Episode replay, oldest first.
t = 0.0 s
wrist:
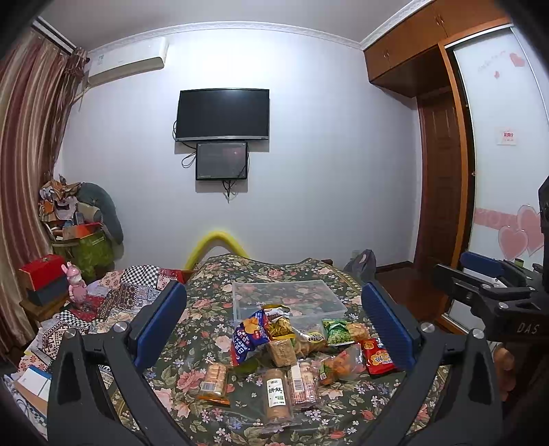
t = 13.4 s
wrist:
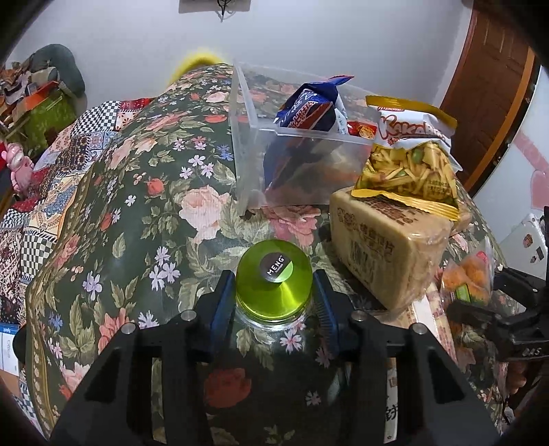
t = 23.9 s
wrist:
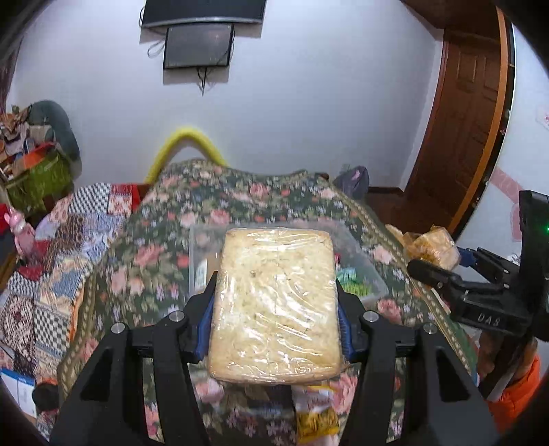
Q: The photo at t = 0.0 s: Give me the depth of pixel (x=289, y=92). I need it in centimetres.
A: 157 centimeters.
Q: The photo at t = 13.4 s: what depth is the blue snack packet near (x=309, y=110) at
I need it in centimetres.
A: 11 centimeters.
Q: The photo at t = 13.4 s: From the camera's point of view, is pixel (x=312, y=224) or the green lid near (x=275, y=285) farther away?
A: Pixel (x=312, y=224).
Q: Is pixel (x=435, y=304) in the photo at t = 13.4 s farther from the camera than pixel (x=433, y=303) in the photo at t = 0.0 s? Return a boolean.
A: False
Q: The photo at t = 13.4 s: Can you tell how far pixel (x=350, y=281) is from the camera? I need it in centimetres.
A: 14 centimeters.
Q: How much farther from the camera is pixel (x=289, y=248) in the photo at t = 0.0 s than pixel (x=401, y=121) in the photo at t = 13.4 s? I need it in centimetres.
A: 172 centimeters.
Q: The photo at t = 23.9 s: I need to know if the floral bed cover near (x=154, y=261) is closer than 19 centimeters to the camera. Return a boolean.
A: False
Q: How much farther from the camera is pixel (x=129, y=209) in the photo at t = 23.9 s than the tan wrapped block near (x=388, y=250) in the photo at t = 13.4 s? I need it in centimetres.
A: 62 centimeters.
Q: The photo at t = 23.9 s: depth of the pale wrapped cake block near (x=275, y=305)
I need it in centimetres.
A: 8 centimeters.
